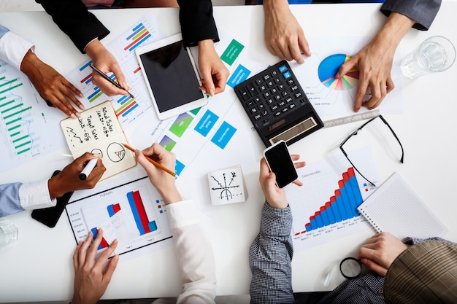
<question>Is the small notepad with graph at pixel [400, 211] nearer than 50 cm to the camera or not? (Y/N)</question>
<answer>N</answer>
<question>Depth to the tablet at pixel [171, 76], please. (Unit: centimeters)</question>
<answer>Approx. 110.0 cm</answer>
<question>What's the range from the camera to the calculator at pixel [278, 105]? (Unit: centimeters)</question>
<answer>Approx. 108.5 cm</answer>
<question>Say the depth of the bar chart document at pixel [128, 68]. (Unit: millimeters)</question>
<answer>Approx. 1113 mm</answer>
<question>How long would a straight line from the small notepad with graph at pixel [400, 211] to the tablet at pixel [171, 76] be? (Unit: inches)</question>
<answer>Approx. 27.4 in</answer>
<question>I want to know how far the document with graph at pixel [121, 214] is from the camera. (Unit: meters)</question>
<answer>Approx. 1.082 m</answer>
